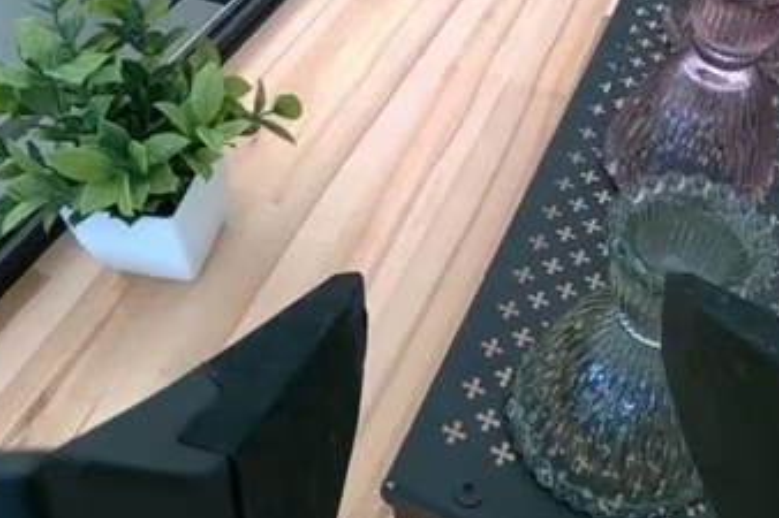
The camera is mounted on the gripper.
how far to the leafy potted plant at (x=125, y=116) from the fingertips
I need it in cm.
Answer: 29.7
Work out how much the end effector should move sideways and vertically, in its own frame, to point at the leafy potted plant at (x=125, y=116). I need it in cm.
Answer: left 16.5, down 3.6
